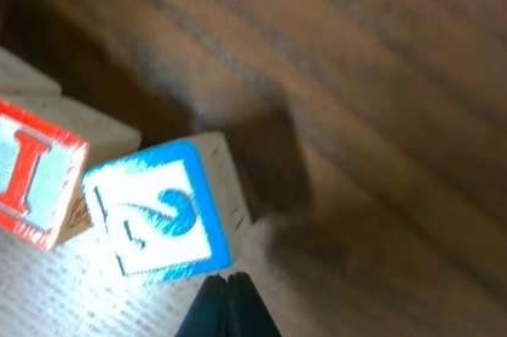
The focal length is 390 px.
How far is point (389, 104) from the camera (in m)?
0.102
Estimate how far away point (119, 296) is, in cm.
12.7
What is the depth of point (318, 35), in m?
0.104
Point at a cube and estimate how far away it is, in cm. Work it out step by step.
Location: (165, 197)
Edges: (149, 149), (187, 275)
Apparent span = sqrt((187 - 149)**2 + (275 - 149)**2) = 132 px
Actual span ~ 2.9 cm
Distance from the camera = focal length * actual span / apparent span = 390 * 2.9 / 132 = 8.6 cm
